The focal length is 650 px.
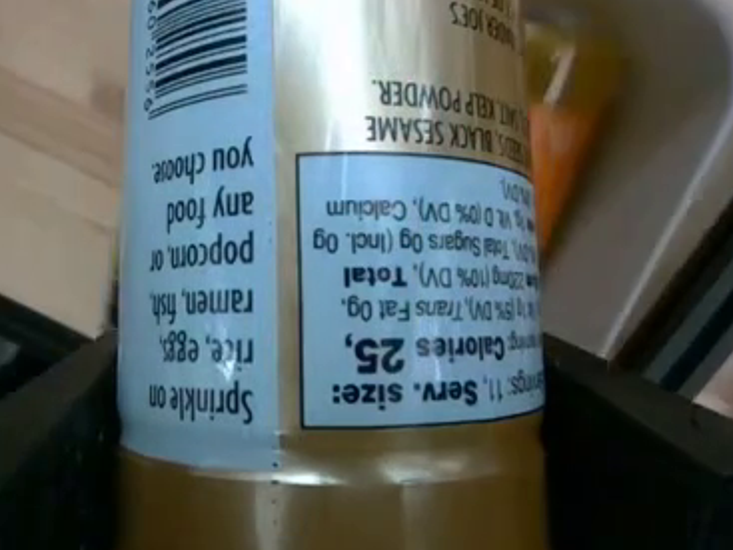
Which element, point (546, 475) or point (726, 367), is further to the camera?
point (726, 367)

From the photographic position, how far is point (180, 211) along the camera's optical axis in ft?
0.247

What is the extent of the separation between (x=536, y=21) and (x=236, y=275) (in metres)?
0.184

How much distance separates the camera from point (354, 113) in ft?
0.242

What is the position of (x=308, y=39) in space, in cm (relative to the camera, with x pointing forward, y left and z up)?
(7.4, 0.7, 2.7)

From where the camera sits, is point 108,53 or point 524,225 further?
point 108,53

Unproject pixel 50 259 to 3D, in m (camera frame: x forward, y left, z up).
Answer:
(0.261, 0.134, 0.007)

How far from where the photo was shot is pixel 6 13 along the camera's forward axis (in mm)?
225

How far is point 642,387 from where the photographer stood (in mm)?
87

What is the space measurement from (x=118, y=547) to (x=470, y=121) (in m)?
0.068

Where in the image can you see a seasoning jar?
[322,257]

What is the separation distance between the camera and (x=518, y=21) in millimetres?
93

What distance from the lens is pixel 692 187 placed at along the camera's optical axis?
0.773 ft

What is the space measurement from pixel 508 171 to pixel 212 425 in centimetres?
4.8

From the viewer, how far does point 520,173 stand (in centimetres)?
8.9

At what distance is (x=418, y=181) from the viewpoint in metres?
0.075

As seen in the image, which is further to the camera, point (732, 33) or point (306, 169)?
point (732, 33)
